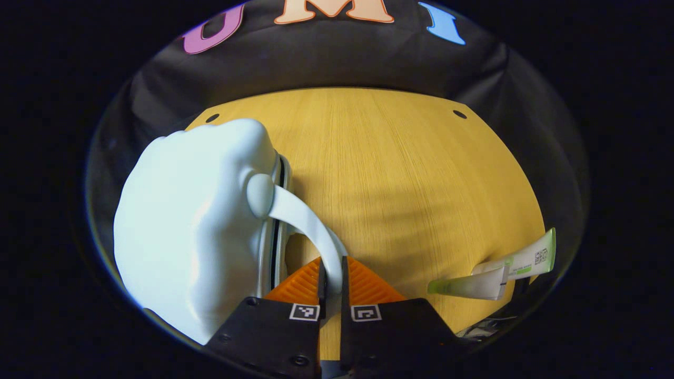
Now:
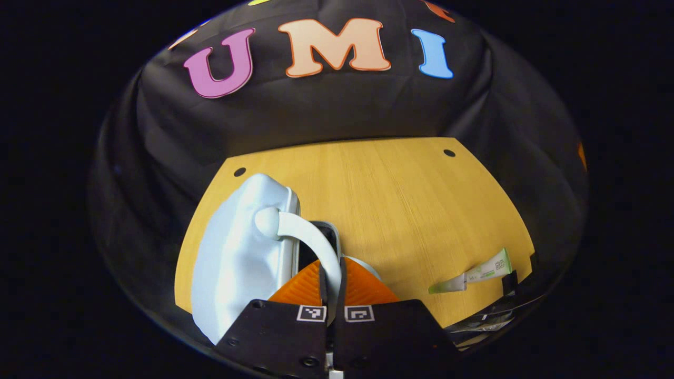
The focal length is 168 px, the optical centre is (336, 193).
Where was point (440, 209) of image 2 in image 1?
[451, 171]
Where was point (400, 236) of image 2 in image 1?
[394, 197]
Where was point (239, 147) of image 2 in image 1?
[219, 97]
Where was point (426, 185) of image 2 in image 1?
[432, 141]
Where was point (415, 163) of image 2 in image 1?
[419, 118]
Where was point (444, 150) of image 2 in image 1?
[454, 111]
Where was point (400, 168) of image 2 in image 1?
[400, 119]
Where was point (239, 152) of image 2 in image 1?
[218, 102]
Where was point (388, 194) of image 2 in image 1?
[382, 143]
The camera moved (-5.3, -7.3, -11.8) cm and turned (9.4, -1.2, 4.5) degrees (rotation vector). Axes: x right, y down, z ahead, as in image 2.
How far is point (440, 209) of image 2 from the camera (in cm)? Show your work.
In image 1: (451, 171)
Lens distortion: too large to triangulate
Depth ≈ 39.8 cm
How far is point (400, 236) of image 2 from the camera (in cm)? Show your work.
In image 1: (394, 197)
Lens distortion: too large to triangulate
Depth ≈ 36.1 cm
